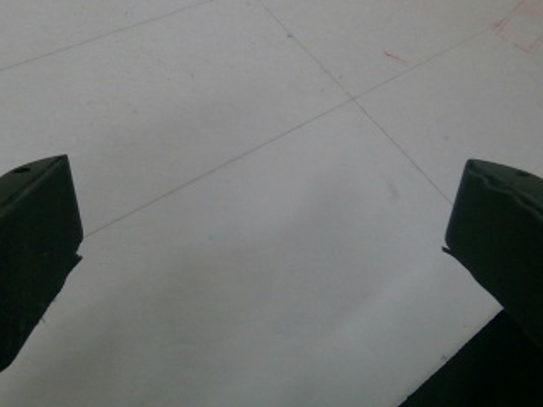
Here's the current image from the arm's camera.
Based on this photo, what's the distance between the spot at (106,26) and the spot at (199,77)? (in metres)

About 0.056 metres.

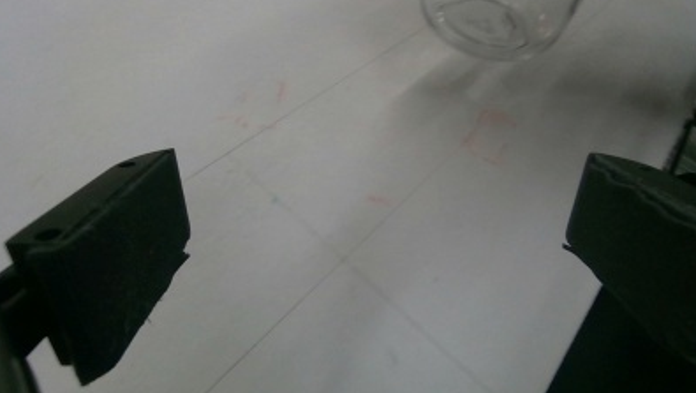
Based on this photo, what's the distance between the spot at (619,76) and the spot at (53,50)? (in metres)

About 0.420 metres.

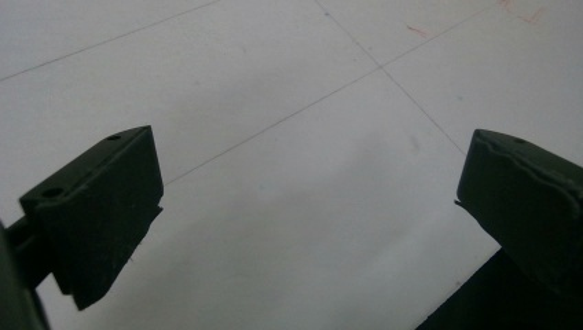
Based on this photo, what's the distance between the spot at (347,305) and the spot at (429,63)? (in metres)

About 0.143 metres.

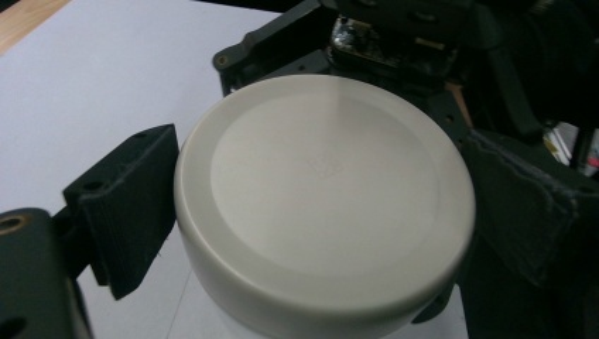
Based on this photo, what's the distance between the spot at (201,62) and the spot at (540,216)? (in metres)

About 0.386 metres.

